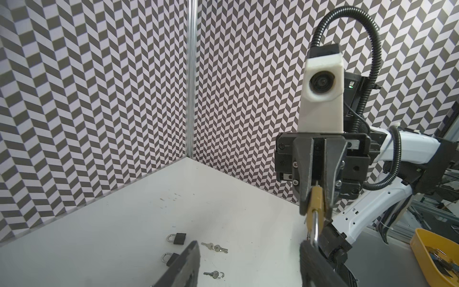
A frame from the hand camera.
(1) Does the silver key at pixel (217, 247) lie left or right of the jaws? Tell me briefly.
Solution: Left, no doubt.
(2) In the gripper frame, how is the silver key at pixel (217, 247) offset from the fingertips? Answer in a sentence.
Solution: It's 88 mm to the left, 354 mm down and 258 mm forward in the gripper's frame.
